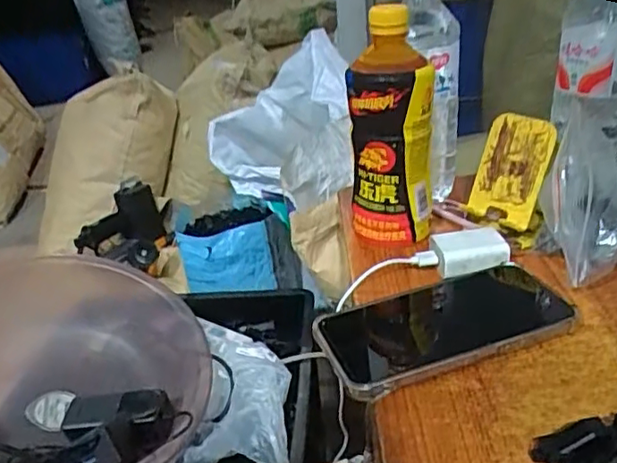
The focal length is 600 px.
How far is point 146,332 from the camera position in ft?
3.07

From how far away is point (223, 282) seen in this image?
1.02 meters

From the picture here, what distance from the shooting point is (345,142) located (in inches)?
35.13

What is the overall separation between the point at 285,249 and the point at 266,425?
0.38 meters

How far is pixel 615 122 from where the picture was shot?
51.4 cm

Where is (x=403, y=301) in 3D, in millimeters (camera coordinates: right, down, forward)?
(89, 65, 561)

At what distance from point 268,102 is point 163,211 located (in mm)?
448

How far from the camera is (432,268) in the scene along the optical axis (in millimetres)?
484

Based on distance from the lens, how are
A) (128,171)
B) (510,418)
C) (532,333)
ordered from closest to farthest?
(510,418) < (532,333) < (128,171)

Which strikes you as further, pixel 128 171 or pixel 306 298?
pixel 128 171

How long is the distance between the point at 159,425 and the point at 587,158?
1.965ft

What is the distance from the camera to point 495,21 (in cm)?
126.5

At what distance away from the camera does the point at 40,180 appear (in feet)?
7.84

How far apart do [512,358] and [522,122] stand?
205 mm

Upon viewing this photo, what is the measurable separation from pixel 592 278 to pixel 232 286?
0.67 m

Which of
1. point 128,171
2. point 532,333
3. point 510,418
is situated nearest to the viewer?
point 510,418

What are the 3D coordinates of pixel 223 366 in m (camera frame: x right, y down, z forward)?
(-0.120, 0.190, 0.842)

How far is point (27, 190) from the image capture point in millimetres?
2379

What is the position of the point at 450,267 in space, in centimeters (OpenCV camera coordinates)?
(11.0, 2.8, 46.7)

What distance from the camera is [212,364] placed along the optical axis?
33.17 inches

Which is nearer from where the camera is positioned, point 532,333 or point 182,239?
point 532,333

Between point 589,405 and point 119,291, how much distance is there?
2.750 feet

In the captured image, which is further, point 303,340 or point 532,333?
point 303,340
